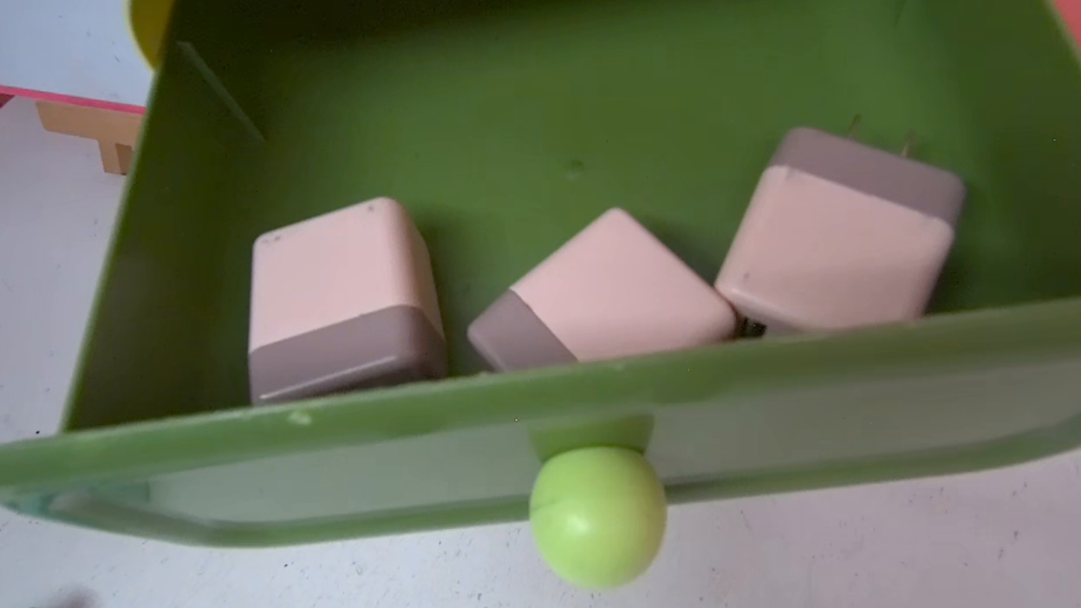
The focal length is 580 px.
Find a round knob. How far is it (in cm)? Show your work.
Pixel: (598, 515)
Opposite edges: (530, 517), (667, 517)
Apparent size = 667 − 530 = 137 px
Actual size ≈ 2.2 cm
Distance = focal length × actual size / apparent size = 580 × 2.2 / 137 = 9.3 cm
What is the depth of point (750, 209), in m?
0.131
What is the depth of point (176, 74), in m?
0.145
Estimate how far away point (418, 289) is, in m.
0.137
